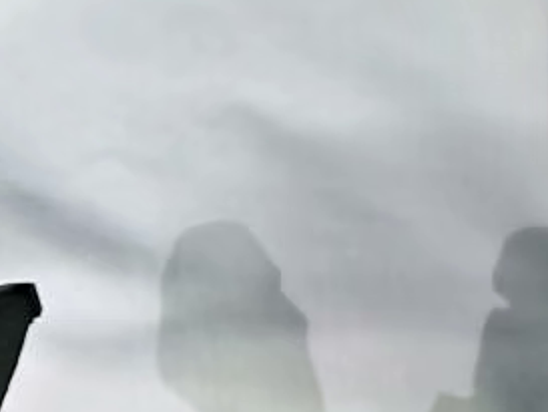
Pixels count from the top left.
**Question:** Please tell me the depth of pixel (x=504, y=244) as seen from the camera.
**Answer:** Approx. 0.091 metres

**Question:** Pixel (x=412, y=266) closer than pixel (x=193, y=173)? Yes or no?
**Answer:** Yes

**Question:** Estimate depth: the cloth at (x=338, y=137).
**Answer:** Approx. 0.107 metres

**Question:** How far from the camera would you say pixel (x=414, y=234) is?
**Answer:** Approx. 0.098 metres

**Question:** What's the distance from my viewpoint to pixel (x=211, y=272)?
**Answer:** Approx. 0.118 metres

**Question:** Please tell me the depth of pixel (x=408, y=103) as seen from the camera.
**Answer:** Approx. 0.102 metres

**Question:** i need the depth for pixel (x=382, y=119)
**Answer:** Approx. 0.104 metres

